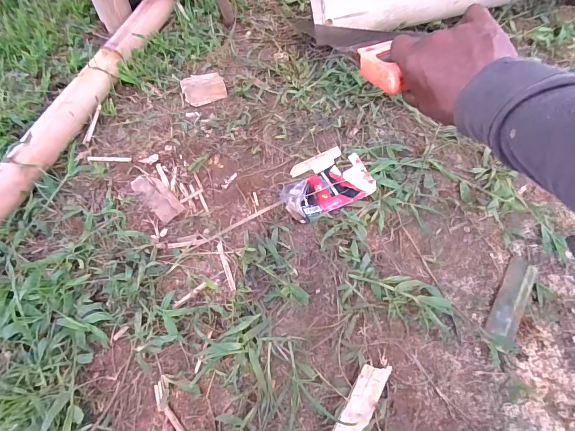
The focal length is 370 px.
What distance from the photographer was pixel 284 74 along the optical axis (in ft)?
2.45

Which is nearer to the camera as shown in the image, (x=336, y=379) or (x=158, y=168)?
(x=336, y=379)

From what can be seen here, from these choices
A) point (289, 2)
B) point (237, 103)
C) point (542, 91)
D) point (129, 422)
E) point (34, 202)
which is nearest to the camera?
point (542, 91)

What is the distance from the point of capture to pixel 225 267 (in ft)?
1.77

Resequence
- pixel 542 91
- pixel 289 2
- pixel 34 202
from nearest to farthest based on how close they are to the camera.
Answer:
pixel 542 91
pixel 34 202
pixel 289 2

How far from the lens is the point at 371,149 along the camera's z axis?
0.65 m

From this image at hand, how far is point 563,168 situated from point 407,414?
336mm

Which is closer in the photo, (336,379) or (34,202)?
(336,379)

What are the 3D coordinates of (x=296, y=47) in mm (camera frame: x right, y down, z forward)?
(18, -361, 798)

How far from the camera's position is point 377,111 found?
2.297 feet

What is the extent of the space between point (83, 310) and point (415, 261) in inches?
18.98

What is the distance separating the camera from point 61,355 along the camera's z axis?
467 millimetres

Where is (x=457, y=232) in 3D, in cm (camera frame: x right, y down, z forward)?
(25.3, 2.5, 57.6)

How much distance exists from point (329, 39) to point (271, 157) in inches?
10.55

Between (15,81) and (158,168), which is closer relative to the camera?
(158,168)

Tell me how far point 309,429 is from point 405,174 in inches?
15.86

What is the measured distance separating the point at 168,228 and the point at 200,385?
0.24 meters

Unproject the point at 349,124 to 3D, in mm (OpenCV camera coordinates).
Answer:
(111, -166, 684)

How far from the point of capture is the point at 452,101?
0.35 metres

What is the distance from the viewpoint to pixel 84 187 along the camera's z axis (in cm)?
61.3

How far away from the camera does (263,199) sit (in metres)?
0.61

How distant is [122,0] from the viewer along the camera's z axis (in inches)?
32.23

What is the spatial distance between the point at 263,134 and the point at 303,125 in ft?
0.25
